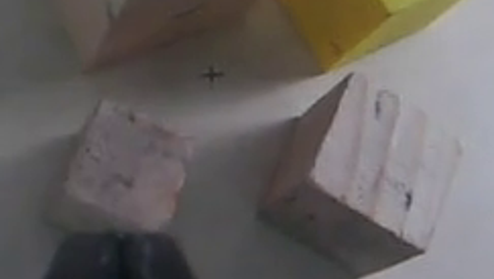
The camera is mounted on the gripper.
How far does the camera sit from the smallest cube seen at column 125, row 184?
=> About 13.6 in.
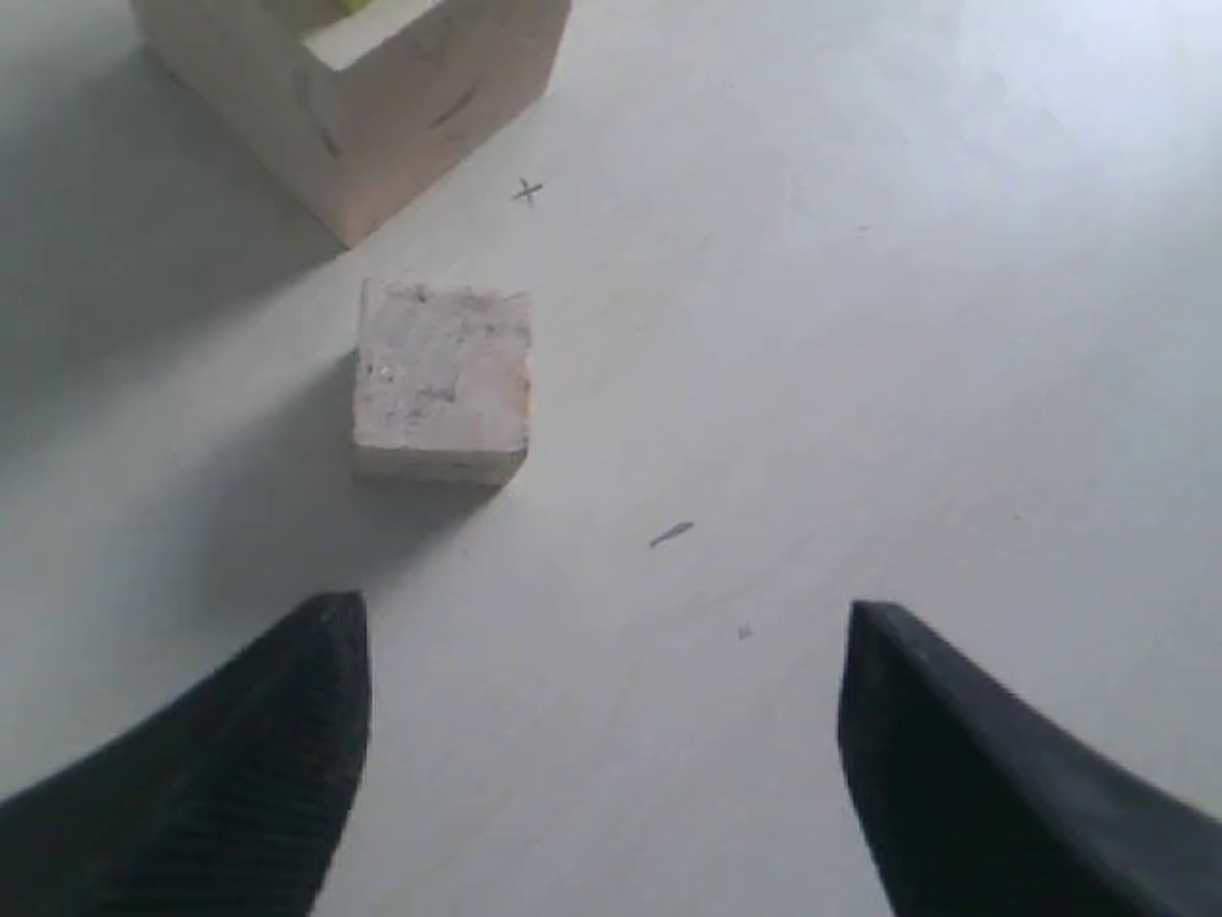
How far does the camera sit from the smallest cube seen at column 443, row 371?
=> About 8.3 in.
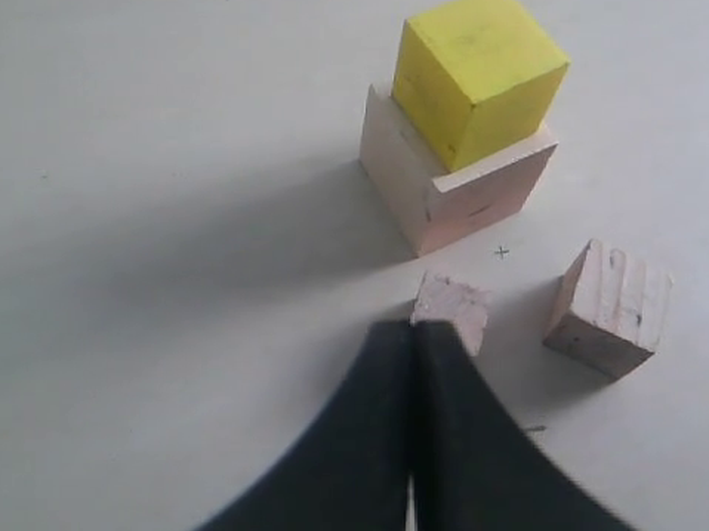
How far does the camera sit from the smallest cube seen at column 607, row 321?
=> About 15.1 in.
